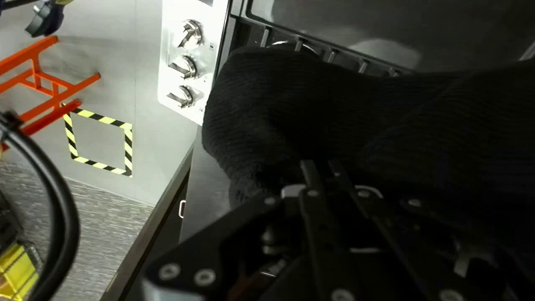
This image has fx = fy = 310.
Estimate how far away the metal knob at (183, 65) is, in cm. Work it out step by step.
Real size ≈ 4.8 cm
Edge pixels: (176, 59), (194, 76)
Size in the image = √((194 - 176)² + (76 - 59)²) = 25 px
Depth = focal length × real size / size in the image = 310 × 4.8 / 25 = 59.5 cm
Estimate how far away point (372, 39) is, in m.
0.50
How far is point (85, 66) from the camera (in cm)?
176.9
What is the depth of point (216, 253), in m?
0.09
